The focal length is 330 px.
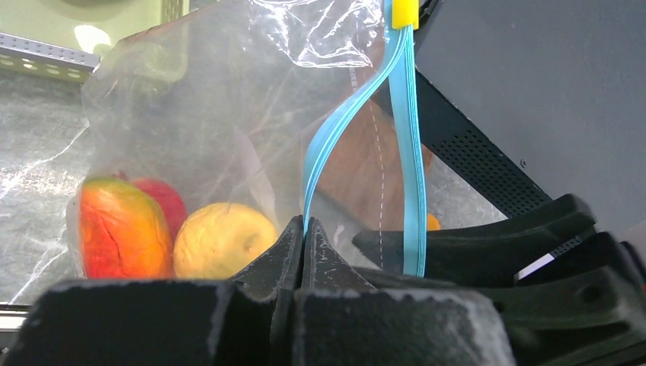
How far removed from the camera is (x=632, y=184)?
266mm

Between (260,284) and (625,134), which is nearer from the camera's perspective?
(260,284)

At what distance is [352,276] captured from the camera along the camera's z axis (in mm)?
82

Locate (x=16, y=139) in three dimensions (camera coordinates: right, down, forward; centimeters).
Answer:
(-26.7, -4.0, 28.4)

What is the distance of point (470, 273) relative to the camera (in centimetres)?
17.8

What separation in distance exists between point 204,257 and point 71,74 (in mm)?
237

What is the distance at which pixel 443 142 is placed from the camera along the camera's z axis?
0.218m

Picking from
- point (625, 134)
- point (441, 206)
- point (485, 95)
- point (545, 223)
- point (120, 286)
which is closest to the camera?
point (120, 286)

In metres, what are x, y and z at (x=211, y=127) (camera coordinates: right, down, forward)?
(-0.096, -0.050, 0.286)

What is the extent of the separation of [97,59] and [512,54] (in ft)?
1.008

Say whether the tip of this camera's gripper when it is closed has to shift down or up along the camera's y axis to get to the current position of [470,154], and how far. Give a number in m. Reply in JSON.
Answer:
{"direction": "up", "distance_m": 0.038}

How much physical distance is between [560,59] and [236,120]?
26.3cm

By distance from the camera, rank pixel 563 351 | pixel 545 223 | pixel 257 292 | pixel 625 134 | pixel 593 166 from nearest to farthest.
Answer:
pixel 257 292 < pixel 563 351 < pixel 545 223 < pixel 593 166 < pixel 625 134

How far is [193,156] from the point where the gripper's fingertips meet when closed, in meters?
0.180

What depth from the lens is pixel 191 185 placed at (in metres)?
0.289

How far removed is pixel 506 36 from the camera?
224 mm

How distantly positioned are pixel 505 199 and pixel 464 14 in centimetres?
13.0

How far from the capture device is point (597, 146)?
0.253 m

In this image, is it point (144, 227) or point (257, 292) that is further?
point (144, 227)

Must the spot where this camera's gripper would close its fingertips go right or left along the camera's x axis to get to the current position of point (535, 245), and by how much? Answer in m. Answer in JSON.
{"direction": "right", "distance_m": 0.111}

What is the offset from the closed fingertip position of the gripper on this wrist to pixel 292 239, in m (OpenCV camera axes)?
(-0.004, 0.001, -0.038)

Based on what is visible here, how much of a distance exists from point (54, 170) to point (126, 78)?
0.107m

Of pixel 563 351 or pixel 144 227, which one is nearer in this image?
pixel 563 351

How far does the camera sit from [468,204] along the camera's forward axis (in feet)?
2.291

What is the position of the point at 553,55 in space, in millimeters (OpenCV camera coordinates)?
(177, -99, 248)

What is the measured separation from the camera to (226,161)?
284 millimetres

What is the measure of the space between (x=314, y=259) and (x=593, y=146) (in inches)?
10.54
